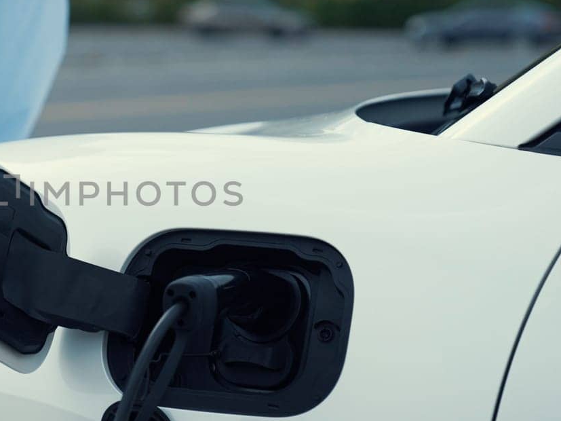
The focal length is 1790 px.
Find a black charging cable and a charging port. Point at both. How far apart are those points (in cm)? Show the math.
Black charging cable: at (178, 318), depth: about 131.5 cm
Charging port: at (250, 322), depth: about 138.1 cm
Gap across the image: about 6.0 cm
Depth gap = 138.1 - 131.5 = 6.6 cm
Total distance = sqrt(gap across the image^2 + depth gap^2) = sqrt(6.0^2 + 6.6^2) = 8.9 cm
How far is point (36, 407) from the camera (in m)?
1.358
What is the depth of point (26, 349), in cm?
136.0
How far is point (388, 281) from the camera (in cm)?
130.2
